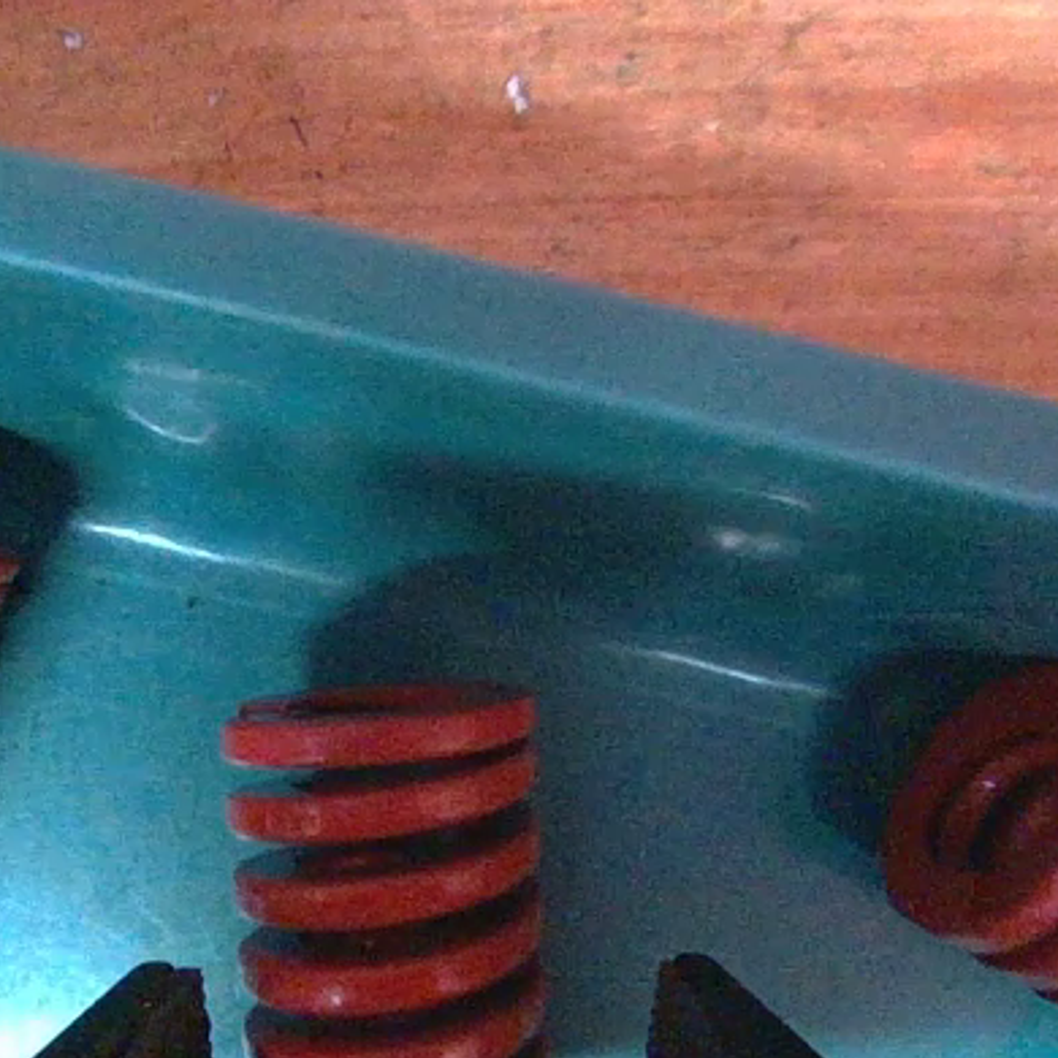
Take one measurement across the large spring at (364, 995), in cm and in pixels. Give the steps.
Physical size ≈ 2.6 cm
Edges: (259, 1000), (543, 988)
Size in the image = √((543 − 259)² + (1000 − 988)²) = 284 px
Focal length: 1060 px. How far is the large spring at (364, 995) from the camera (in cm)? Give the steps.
Distance from the camera = focal length × physical size / size in the image = 1060 × 2.6 / 284 = 9.7 cm
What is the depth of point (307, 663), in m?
0.116
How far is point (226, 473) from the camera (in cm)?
9.8
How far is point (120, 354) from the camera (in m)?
0.064
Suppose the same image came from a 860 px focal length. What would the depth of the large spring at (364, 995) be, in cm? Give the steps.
Distance from the camera = focal length × physical size / size in the image = 860 × 2.6 / 284 = 7.9 cm
